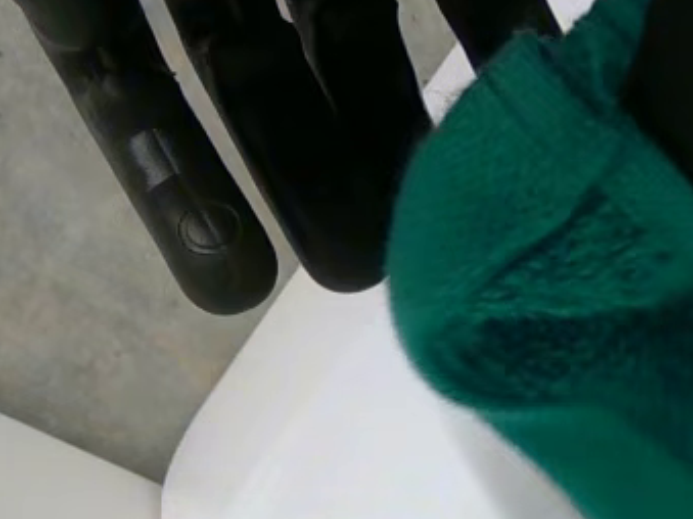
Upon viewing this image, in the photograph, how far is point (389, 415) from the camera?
32.1 centimetres

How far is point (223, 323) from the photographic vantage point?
56.6 centimetres

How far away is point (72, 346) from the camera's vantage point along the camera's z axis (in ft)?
1.815

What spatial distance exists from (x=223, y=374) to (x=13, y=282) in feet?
0.481

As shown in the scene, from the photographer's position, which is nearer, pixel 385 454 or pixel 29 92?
pixel 385 454

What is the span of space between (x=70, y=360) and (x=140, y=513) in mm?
113

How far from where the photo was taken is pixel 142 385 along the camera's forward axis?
0.568 m

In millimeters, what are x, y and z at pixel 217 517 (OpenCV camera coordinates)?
(-67, 136, 426)

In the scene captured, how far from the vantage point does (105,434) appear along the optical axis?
573mm

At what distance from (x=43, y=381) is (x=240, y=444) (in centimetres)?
17.0

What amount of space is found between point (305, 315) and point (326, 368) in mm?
83

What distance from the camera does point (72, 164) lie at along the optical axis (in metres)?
0.521

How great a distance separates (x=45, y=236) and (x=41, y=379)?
0.098 metres

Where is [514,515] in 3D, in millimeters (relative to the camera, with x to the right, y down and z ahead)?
(47, 73, 221)

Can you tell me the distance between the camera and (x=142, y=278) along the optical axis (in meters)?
0.548

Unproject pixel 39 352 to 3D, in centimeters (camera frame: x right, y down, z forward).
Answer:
(-19.9, 6.2, 55.0)

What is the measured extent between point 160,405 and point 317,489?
26.1 cm

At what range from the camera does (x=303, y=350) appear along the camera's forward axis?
1.502ft

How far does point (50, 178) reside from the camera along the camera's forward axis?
0.521 metres
